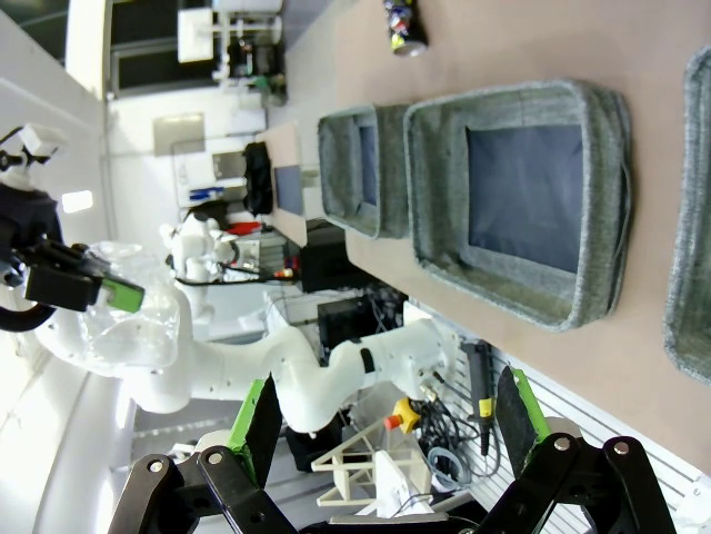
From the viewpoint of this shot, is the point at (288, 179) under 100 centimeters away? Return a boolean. False
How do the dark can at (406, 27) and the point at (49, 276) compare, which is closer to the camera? The point at (49, 276)
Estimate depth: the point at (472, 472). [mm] 872 millimeters
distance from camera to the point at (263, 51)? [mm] 5033 millimeters
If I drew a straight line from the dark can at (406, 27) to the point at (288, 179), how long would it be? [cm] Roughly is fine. 158 centimeters
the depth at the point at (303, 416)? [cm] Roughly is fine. 78 centimeters
